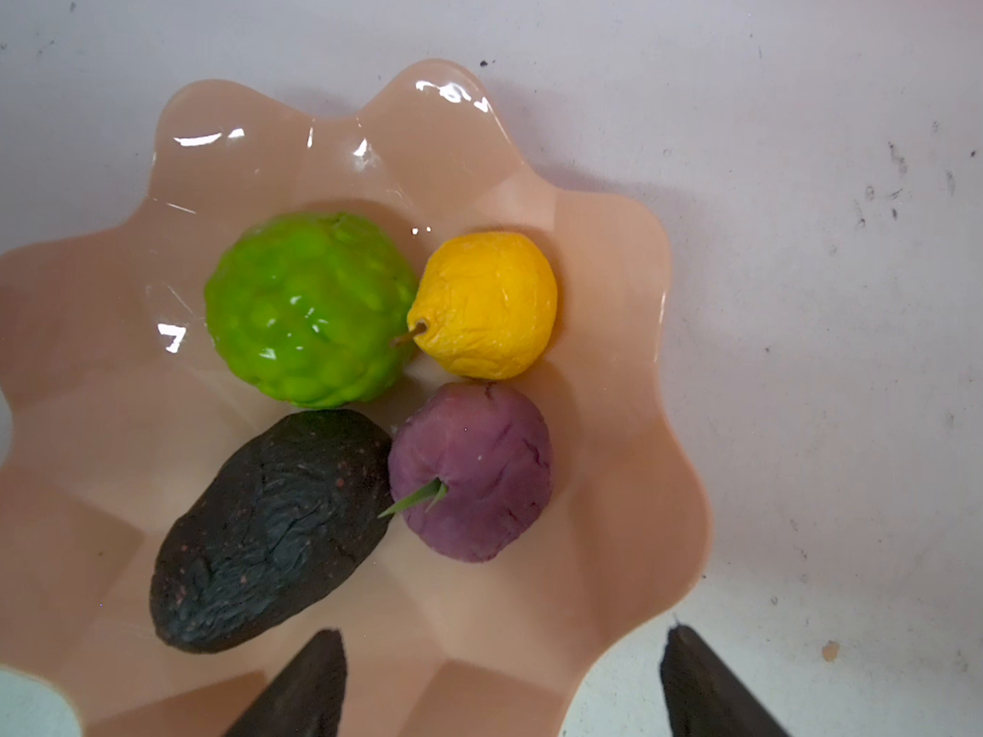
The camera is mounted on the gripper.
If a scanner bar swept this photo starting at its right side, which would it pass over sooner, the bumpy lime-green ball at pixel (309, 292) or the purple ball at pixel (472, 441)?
the purple ball

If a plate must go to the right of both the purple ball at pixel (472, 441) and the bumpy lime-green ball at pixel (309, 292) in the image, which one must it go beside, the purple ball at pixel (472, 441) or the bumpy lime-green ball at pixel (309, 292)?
the purple ball

